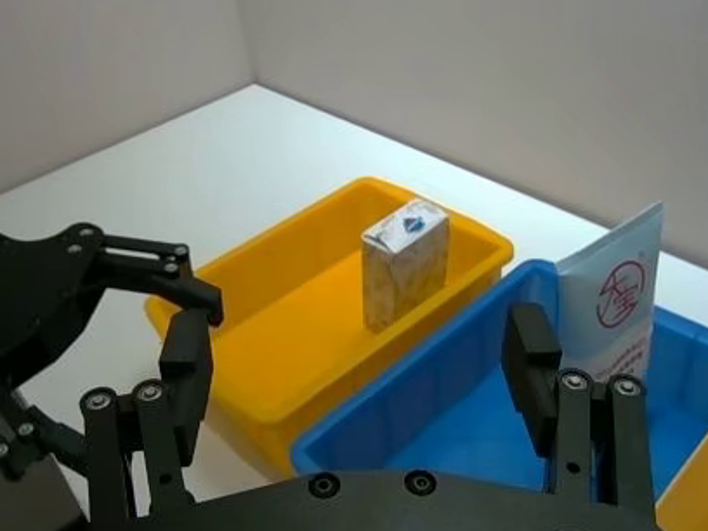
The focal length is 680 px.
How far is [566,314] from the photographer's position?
353mm

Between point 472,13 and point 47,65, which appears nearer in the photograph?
point 472,13

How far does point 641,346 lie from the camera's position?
39.4 cm

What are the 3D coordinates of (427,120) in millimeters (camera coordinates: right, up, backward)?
(85, 168, -792)

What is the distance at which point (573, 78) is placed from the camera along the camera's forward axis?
60.5 centimetres

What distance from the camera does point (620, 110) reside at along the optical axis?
585mm

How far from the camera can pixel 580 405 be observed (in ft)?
0.479

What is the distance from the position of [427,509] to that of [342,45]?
0.784m

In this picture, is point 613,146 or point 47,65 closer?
point 613,146

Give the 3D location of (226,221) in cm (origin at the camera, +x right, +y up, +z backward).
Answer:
(-14.5, 5.0, -77.1)

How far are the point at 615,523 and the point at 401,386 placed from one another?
333 mm

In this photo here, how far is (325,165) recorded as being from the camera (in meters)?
0.823

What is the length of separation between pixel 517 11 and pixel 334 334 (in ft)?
1.083

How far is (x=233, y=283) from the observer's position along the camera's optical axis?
0.588m

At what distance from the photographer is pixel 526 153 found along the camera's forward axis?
2.296 ft

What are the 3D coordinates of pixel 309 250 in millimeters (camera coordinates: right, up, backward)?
(-41, 14, -631)

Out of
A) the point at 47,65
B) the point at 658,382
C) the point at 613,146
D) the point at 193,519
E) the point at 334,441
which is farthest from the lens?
the point at 47,65

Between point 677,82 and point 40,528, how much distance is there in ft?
4.174

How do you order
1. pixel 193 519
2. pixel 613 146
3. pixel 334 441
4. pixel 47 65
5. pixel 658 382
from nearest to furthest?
pixel 193 519, pixel 334 441, pixel 658 382, pixel 613 146, pixel 47 65

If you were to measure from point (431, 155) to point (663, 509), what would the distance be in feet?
1.860

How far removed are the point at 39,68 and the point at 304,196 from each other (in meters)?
0.388

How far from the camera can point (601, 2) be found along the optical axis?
21.43 inches
